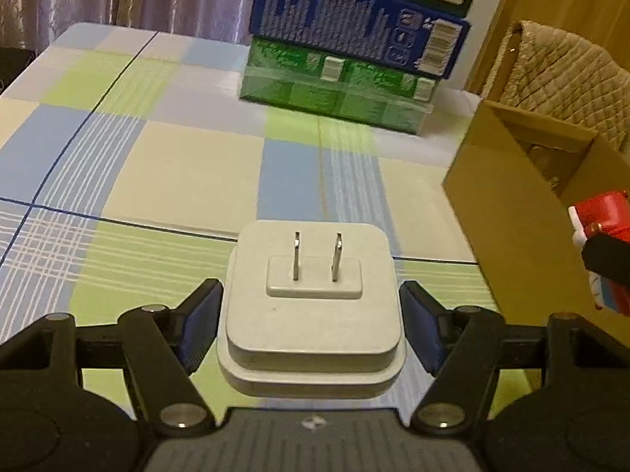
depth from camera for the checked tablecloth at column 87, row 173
0.410 meters
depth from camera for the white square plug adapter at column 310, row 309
0.129 meters
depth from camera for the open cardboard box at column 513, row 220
0.396 meters
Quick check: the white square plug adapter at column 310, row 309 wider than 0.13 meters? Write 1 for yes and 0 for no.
0
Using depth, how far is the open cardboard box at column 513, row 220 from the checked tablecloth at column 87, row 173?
0.427 meters
